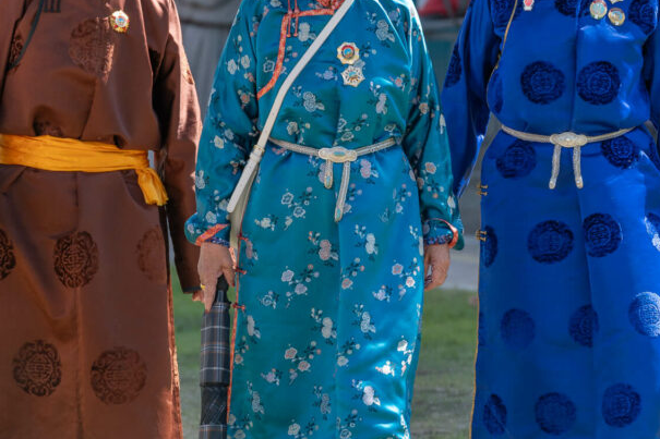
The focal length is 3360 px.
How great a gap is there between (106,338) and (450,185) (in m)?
0.99

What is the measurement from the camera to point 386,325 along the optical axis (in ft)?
26.0

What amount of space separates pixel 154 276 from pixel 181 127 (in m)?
0.42

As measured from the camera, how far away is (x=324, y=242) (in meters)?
7.93

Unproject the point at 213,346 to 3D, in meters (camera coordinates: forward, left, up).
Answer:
(8.00, 0.28, -0.30)

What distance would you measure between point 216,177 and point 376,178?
1.28 ft

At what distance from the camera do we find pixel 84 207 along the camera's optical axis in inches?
337

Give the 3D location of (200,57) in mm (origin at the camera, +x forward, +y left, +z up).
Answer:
(20083, 775, 971)

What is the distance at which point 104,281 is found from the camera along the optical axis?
8.54 meters

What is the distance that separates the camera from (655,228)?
27.3ft

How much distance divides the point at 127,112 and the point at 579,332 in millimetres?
1324

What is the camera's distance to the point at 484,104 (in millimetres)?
8818

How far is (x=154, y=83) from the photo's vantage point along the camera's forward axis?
886cm

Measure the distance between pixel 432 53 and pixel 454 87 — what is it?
12.1 m

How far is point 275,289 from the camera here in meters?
7.96

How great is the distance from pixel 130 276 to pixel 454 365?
526 cm

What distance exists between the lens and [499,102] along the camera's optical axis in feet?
27.8

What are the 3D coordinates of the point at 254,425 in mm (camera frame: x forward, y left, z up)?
(7986, 179, -489)
